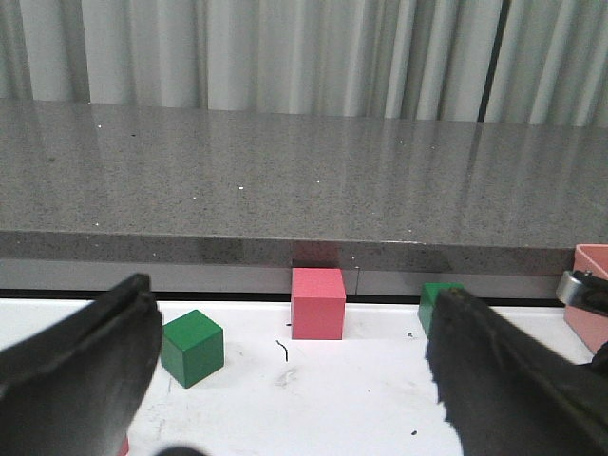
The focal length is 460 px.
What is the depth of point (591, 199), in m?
0.733
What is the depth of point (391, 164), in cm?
83.6
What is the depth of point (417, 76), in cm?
115.4
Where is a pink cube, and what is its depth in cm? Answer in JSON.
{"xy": [317, 289], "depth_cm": 53.2}
